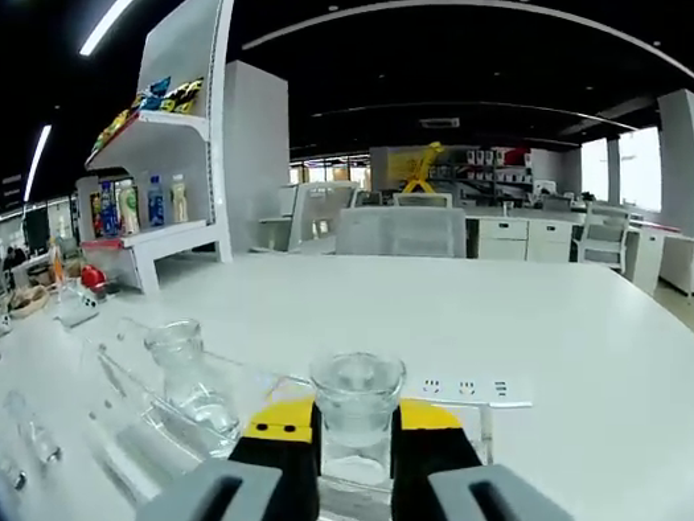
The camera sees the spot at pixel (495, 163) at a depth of 499.0 cm.
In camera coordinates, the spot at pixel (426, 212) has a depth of 89.9 cm.
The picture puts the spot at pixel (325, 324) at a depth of 47.4 cm.
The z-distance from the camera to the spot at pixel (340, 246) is 100.8 cm.
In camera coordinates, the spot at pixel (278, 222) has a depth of 261.5 cm.
